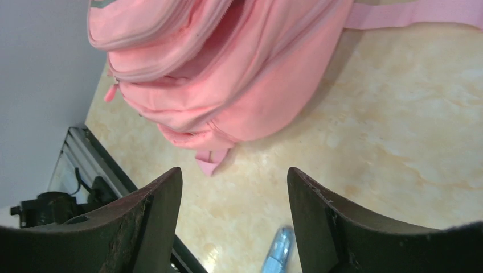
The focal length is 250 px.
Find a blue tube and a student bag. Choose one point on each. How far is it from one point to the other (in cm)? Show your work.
Blue tube: at (279, 250), depth: about 27.9 cm
Student bag: at (227, 74), depth: about 20.8 cm
Gap across the image: about 19.0 cm
Depth gap = 27.9 - 20.8 = 7.1 cm
Total distance = sqrt(gap across the image^2 + depth gap^2) = sqrt(19.0^2 + 7.1^2) = 20.3 cm
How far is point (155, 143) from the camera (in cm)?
44.0
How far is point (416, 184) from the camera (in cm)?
22.4
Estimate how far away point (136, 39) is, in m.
0.224
